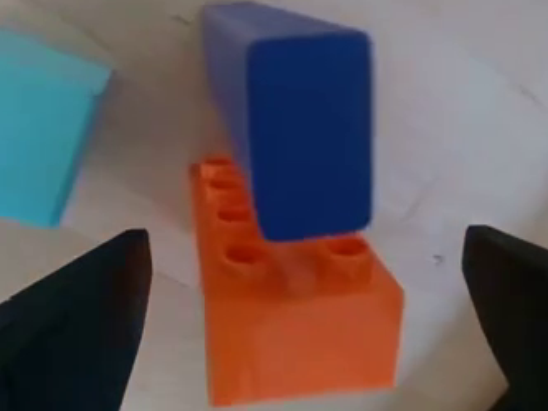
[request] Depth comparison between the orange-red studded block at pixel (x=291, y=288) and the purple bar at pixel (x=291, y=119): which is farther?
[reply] the orange-red studded block
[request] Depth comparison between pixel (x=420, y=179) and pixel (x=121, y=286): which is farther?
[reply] pixel (x=420, y=179)
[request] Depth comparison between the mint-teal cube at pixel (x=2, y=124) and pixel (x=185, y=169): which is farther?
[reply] pixel (x=185, y=169)
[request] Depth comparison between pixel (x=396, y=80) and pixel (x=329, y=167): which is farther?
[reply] pixel (x=396, y=80)
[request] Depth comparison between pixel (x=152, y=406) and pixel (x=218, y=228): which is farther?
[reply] pixel (x=152, y=406)
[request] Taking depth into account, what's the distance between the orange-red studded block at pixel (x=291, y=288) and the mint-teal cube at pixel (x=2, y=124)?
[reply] ~5.7 centimeters
